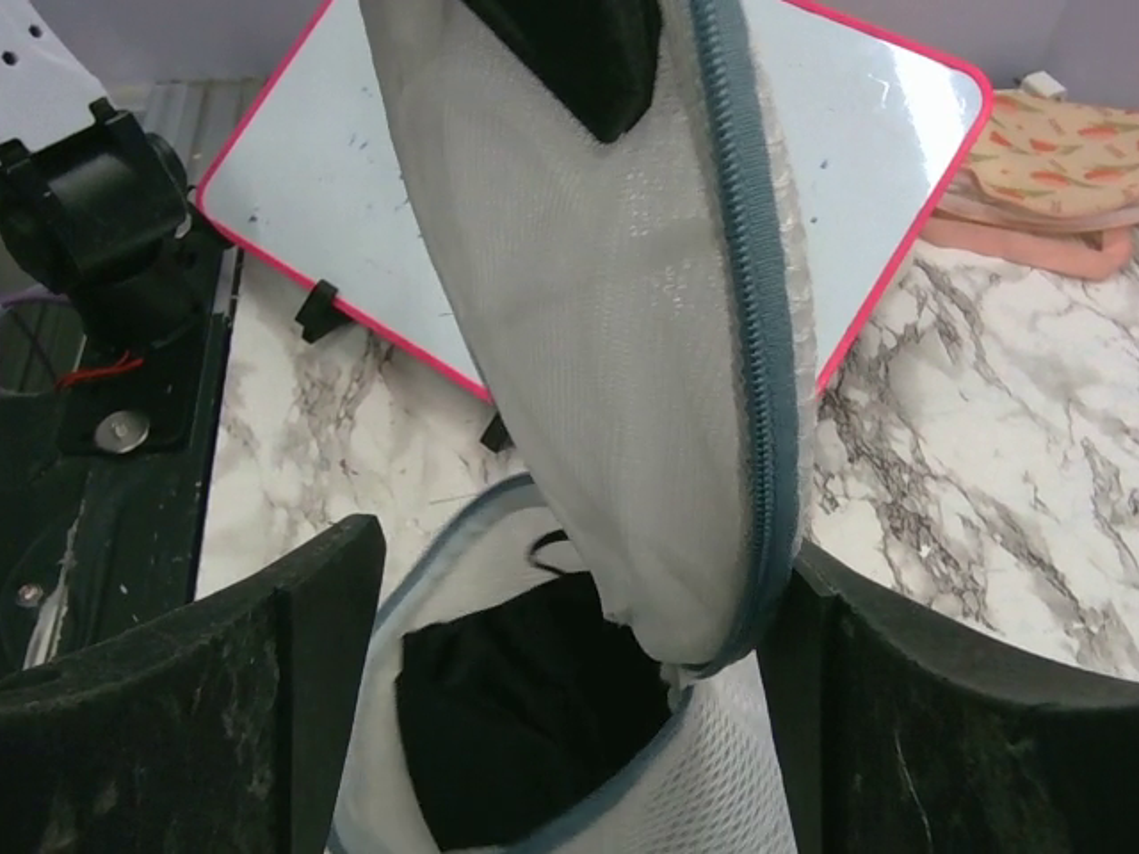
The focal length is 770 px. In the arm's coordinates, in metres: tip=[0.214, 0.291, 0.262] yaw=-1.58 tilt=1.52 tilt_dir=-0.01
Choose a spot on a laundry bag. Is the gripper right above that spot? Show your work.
Laundry bag: pixel (589, 146)
Where the gripper would land: (557, 527)
Gap right in the image ≈ 0.001 m
Gap up in the image ≈ 0.018 m
Image right, in the arm's axes = (cos(yaw), sin(yaw)) = (cos(-1.58), sin(-1.58)) = (-0.009, -1.000)
Image up, in the arm's axes = (-sin(yaw), cos(yaw)) = (1.000, -0.009)
Move = gap right × image right + gap up × image up = 0.001 × (-0.009, -1.000) + 0.018 × (1.000, -0.009) = (0.018, -0.001) m
New position = tip + move = (0.214, 0.291) + (0.018, -0.001) = (0.232, 0.290) m
Distance to move = √(0.018² + (-0.001)²) = 0.018 m
Lined up (within 0.02 m)? 0.018 < 0.02, so yes
